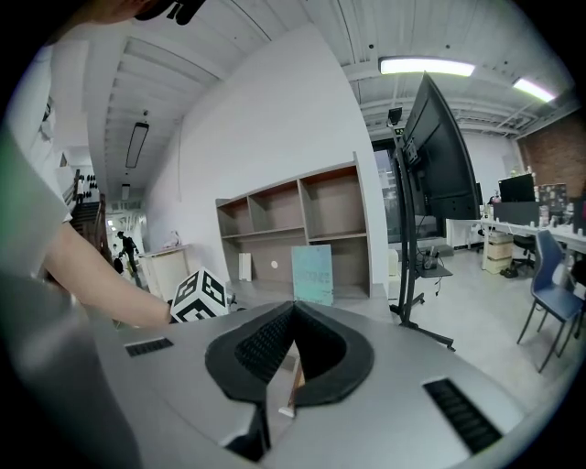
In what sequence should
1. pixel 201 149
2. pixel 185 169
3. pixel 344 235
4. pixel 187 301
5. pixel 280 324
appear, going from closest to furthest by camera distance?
pixel 280 324 → pixel 187 301 → pixel 344 235 → pixel 201 149 → pixel 185 169

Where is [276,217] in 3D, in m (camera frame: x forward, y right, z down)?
(0.826, -0.111, -0.094)

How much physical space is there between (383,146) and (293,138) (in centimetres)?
340.6

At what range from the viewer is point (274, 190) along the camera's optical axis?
71.7cm

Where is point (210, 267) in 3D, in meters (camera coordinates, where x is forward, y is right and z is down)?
(1.254, -0.856, 0.346)

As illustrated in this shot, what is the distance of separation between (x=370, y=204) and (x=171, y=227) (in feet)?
7.991

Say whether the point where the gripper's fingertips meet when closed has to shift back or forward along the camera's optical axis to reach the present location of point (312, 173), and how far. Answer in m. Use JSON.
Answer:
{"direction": "forward", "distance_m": 0.461}

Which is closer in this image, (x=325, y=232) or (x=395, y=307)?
(x=325, y=232)

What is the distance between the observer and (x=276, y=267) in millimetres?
876

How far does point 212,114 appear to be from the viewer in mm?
998

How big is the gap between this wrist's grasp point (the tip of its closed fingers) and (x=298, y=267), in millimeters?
498

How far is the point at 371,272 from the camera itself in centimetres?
51.1

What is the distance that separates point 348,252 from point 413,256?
0.616 metres

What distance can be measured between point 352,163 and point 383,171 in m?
3.323

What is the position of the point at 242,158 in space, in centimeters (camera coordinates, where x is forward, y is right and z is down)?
(88.1, -37.2, -52.9)

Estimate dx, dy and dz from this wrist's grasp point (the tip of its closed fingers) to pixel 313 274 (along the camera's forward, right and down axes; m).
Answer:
(0.455, 0.088, 0.121)

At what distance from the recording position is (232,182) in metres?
0.950

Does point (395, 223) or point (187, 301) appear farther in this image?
point (395, 223)

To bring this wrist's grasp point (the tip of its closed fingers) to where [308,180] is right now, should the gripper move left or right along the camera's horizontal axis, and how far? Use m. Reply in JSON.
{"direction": "right", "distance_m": 0.073}

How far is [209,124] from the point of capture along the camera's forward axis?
3.384 feet

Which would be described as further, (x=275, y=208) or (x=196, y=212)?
(x=196, y=212)

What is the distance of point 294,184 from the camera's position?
666mm

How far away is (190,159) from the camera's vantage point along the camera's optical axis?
1.225 m

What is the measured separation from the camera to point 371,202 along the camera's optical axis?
59.1 centimetres

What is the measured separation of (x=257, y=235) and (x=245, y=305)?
443mm

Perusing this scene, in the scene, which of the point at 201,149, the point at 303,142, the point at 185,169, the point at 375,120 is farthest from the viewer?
the point at 375,120

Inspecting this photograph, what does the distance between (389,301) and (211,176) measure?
7.686 feet
